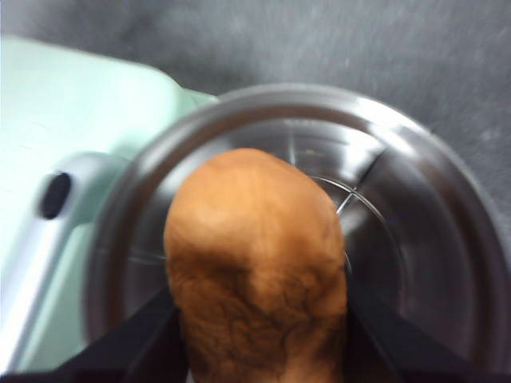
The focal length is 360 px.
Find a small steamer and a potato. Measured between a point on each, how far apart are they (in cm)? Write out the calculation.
Small steamer: pixel (415, 240), depth ≈ 14.1 cm
Potato: pixel (259, 267), depth ≈ 7.8 cm
Offset across the image ≈ 6.0 cm
Depth offset = 14.1 - 7.8 = 6.3 cm
Distance = sqrt(offset across the image^2 + depth offset^2) = sqrt(6.0^2 + 6.3^2) = 8.7 cm
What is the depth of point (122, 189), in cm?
13.6
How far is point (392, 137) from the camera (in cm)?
12.9
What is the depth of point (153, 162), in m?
0.139
